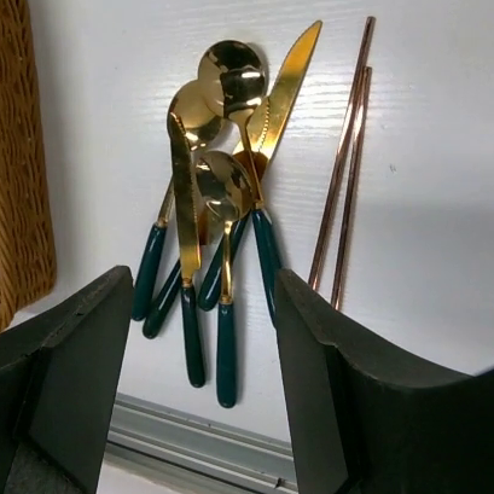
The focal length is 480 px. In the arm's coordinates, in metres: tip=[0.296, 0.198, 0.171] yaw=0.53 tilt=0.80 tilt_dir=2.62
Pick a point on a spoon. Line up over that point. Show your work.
Spoon: at (221, 178)
Spot straight below the gripper: (328, 205)
Offset right in the image ≈ -0.055 m
Offset up in the image ≈ 0.016 m
Image right, in the arm's axes = (cos(yaw), sin(yaw)) = (cos(0.53), sin(0.53)) = (0.863, 0.506)
Image up, in the arm's axes = (-sin(yaw), cos(yaw)) = (-0.506, 0.863)
Move = offset right × image right + offset up × image up = -0.055 × (0.863, 0.506) + 0.016 × (-0.506, 0.863) = (-0.056, -0.014) m
Target = tip + move = (0.296, 0.198) + (-0.056, -0.014) = (0.240, 0.184) m
Length of the move = √((-0.056)² + (-0.014)²) = 0.058 m
Lined up already (within 0.02 m)? 0.058 ≥ 0.02, so no
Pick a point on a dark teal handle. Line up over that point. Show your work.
Dark teal handle: at (151, 257)
Spot straight below the gripper: (328, 205)
Offset right in the image ≈ -0.120 m
Offset up in the image ≈ -0.044 m
Image right, in the arm's axes = (cos(yaw), sin(yaw)) = (cos(0.53), sin(0.53)) = (0.863, 0.506)
Image up, in the arm's axes = (-sin(yaw), cos(yaw)) = (-0.506, 0.863)
Move = offset right × image right + offset up × image up = -0.120 × (0.863, 0.506) + (-0.044) × (-0.506, 0.863) = (-0.081, -0.099) m
Target = tip + move = (0.296, 0.198) + (-0.081, -0.099) = (0.215, 0.099) m
Length of the move = √((-0.081)² + (-0.099)²) = 0.128 m
Lined up already (within 0.02 m)? 0.128 ≥ 0.02, so no
